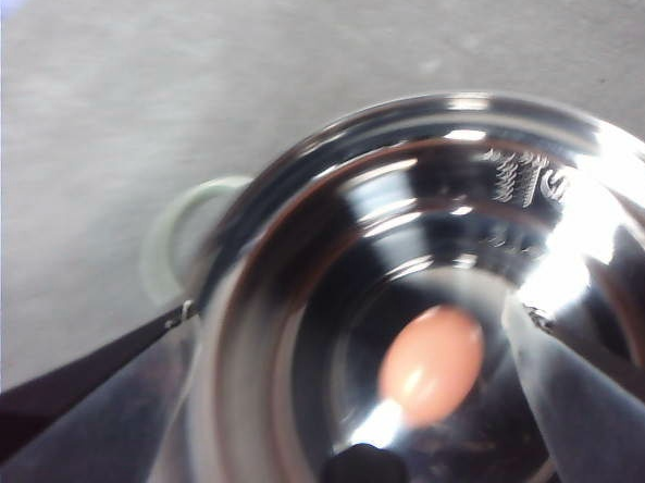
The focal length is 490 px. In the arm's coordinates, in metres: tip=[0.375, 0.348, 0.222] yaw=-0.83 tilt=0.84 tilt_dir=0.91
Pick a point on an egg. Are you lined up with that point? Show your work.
Egg: pixel (432, 361)
Spot straight below the gripper: (398, 377)
Gap right in the picture ≈ 0.017 m
Gap up in the picture ≈ 0.006 m
Picture right, in the arm's axes = (cos(yaw), sin(yaw)) = (cos(-0.83), sin(-0.83)) = (0.675, -0.738)
Picture up, in the arm's axes = (-sin(yaw), cos(yaw)) = (0.738, 0.675)
Move = gap right × picture right + gap up × picture up = 0.017 × (0.675, -0.738) + 0.006 × (0.738, 0.675) = (0.016, -0.008) m
New position = tip + move = (0.375, 0.348) + (0.016, -0.008) = (0.391, 0.340) m
Length of the move = √(0.016² + (-0.008)²) = 0.018 m
Lined up (within 0.02 m)? 0.018 < 0.02, so yes
